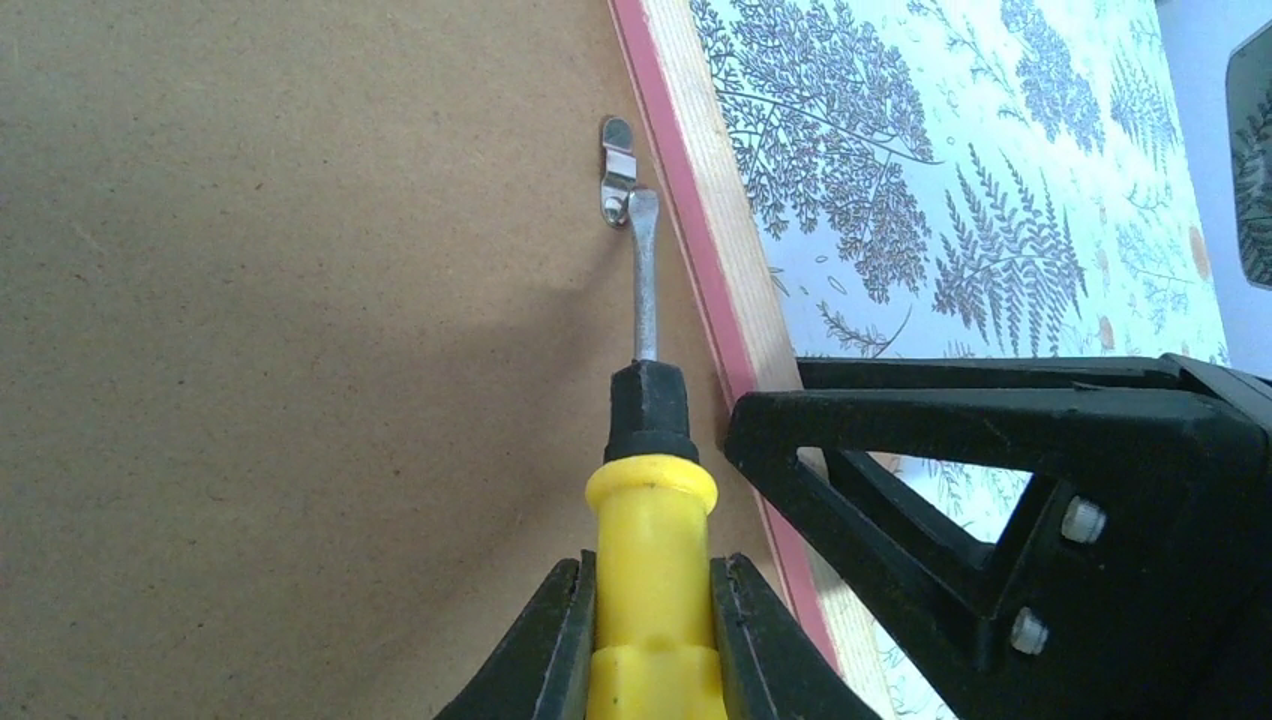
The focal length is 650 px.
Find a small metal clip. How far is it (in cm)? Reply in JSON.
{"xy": [615, 131], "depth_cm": 13.9}
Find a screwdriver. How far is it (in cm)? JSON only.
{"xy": [651, 488], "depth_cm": 8.9}
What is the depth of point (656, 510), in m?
0.087
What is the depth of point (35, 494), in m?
0.076
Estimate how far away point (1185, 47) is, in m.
0.547
